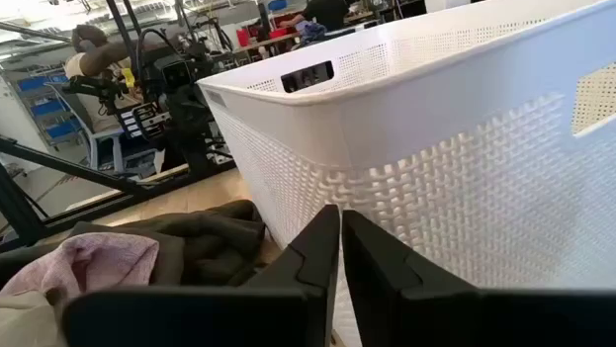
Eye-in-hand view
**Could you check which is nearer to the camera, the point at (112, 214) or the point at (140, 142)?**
point at (112, 214)

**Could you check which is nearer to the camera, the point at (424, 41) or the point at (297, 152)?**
point at (297, 152)

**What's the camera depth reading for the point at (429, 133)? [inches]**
4.1

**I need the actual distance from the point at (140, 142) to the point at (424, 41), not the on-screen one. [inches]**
92.3

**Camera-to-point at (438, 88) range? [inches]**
3.9

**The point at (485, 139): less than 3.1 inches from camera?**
no

